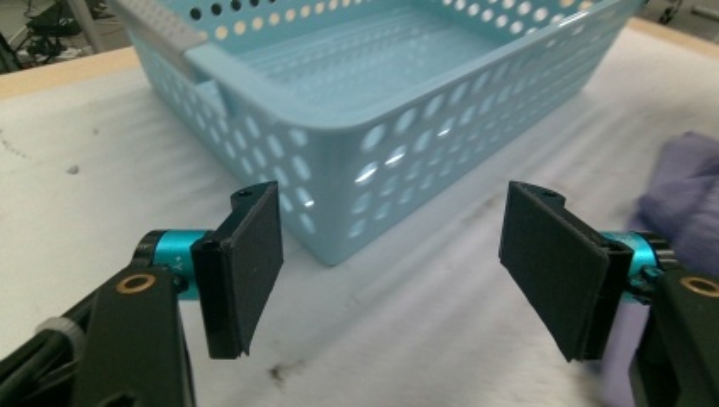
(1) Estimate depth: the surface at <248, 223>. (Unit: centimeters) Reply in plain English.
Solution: The distance between the lens and the surface at <248, 223> is 8.0 cm.
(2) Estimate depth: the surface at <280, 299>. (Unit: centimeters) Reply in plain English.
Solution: The distance between the lens and the surface at <280, 299> is 15.3 cm.
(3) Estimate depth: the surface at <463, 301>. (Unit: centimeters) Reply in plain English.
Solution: The distance between the lens and the surface at <463, 301> is 15.9 cm.
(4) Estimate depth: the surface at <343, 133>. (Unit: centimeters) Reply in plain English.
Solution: The distance between the lens and the surface at <343, 133> is 11.0 cm.
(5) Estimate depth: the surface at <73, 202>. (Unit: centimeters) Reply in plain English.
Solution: The distance between the lens and the surface at <73, 202> is 18.0 cm.
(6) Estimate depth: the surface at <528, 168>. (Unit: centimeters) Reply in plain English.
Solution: The distance between the lens and the surface at <528, 168> is 22.5 cm.
